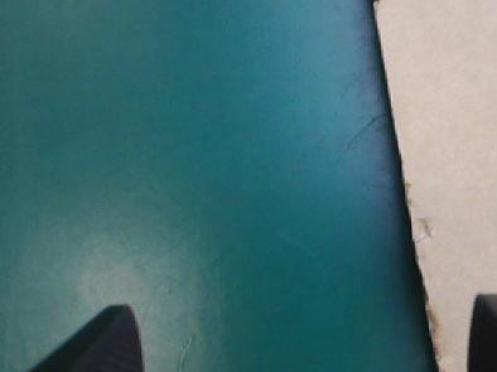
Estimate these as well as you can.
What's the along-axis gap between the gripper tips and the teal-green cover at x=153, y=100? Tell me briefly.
Approx. 14.4 cm.
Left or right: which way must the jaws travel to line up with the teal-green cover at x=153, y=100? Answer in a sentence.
That's left.
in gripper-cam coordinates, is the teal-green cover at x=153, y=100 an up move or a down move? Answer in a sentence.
Go up.
